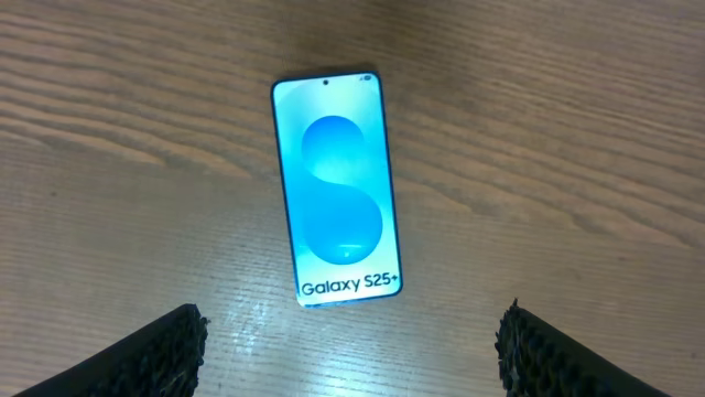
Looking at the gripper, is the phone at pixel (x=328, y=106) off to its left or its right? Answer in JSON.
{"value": "left"}
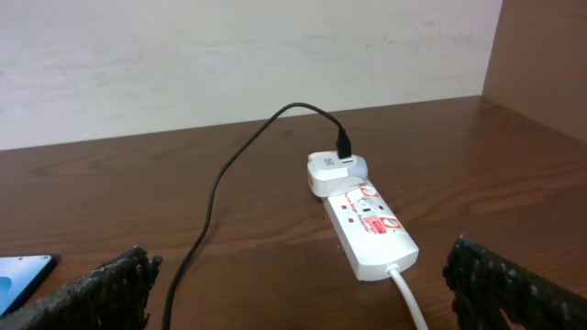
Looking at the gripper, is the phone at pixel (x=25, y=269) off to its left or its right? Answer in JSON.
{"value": "left"}
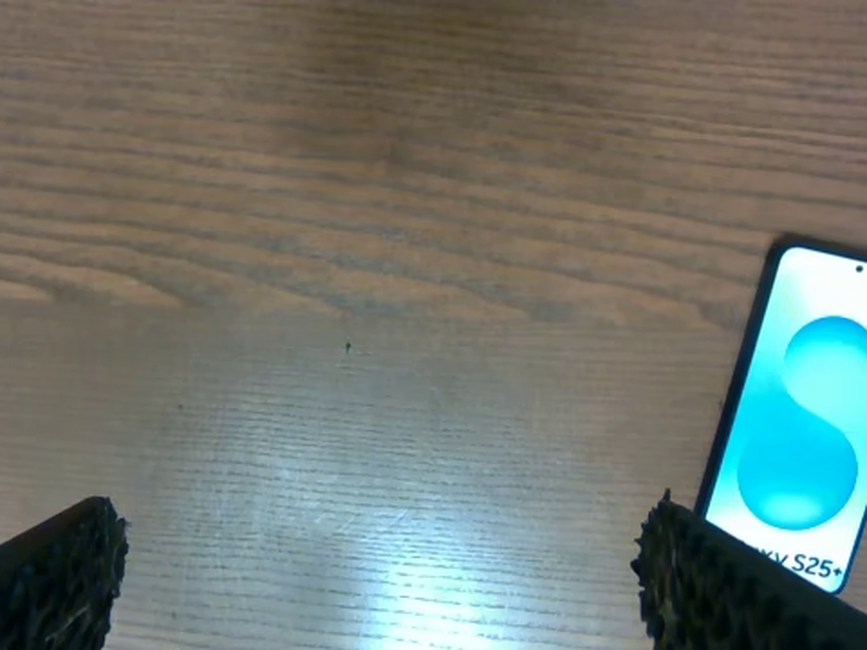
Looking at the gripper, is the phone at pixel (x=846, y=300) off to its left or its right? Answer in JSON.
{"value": "right"}
